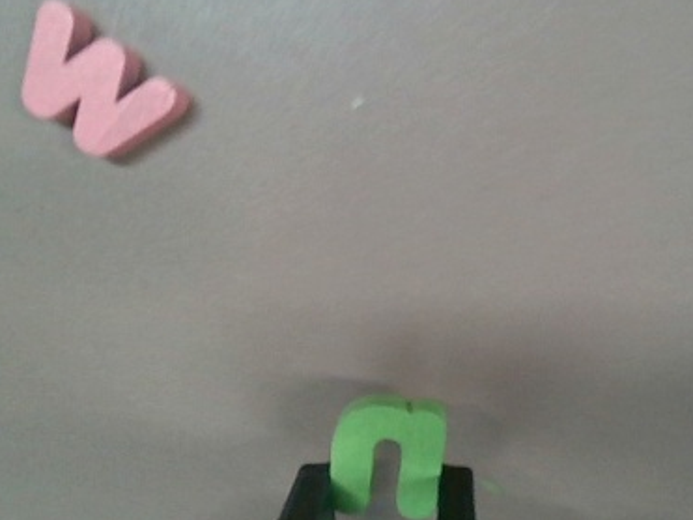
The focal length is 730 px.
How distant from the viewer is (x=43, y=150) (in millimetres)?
179

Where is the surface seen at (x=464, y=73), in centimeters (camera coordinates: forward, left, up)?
(16.2, -2.7, 4.2)

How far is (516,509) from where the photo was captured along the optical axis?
173 millimetres

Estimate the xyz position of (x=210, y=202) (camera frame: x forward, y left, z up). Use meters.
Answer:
(0.174, 0.031, 0.013)

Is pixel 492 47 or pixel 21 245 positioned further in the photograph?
pixel 21 245

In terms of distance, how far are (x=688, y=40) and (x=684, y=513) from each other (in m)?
0.112

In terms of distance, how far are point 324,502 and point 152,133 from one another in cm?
9.1

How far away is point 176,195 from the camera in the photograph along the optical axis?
17.5 cm

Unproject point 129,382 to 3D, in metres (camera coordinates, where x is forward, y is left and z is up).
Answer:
(0.183, 0.052, -0.030)

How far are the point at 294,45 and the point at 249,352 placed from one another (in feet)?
0.238

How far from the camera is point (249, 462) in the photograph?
0.181 meters

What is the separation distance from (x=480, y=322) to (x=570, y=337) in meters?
0.021

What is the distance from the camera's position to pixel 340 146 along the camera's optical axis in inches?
6.62

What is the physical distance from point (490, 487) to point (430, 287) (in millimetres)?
51

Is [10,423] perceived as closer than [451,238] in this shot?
No

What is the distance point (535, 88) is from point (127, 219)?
0.100m

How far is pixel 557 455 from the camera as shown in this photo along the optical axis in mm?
170

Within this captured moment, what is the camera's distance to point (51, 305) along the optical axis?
0.183 meters

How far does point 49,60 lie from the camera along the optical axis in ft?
0.556

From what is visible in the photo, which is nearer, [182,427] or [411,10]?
[411,10]

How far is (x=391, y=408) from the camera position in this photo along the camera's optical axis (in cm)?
15.7
